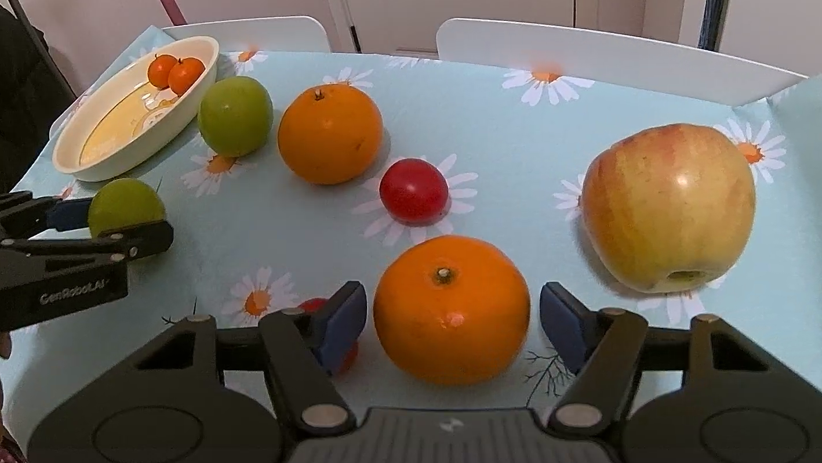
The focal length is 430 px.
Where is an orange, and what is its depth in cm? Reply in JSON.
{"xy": [451, 303], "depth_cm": 11.8}
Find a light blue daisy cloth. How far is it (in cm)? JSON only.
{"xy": [262, 241], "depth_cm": 22.0}
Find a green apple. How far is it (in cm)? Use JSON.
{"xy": [236, 109], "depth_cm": 24.6}
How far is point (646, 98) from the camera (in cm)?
25.8
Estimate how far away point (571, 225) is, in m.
0.203
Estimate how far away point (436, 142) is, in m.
0.256
